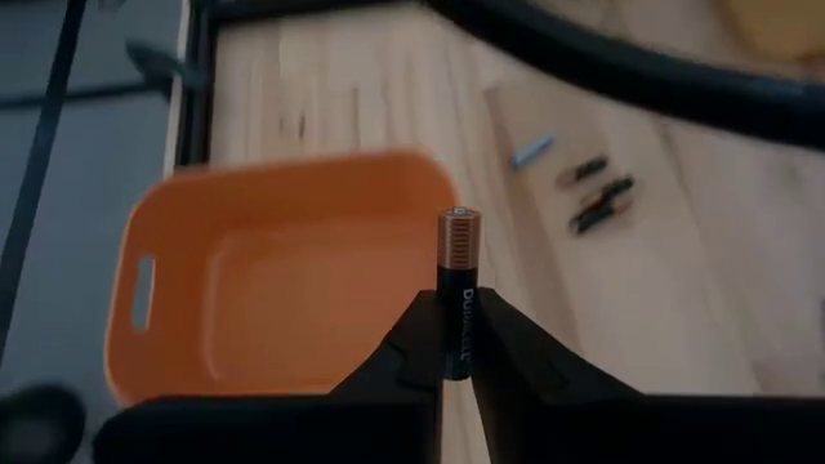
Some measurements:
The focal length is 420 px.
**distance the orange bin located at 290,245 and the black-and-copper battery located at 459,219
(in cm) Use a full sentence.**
A straight line from the orange bin located at 290,245 to the black-and-copper battery located at 459,219 would be 25.3 cm long.

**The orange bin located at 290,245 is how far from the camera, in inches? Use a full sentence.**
The distance from the camera to the orange bin located at 290,245 is 12.7 in.

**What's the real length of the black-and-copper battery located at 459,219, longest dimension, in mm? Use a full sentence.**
At full length, the black-and-copper battery located at 459,219 measures close to 40 mm.

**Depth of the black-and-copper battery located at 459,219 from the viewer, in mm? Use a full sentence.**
Relative to the camera, the black-and-copper battery located at 459,219 sits at a depth of 95 mm.

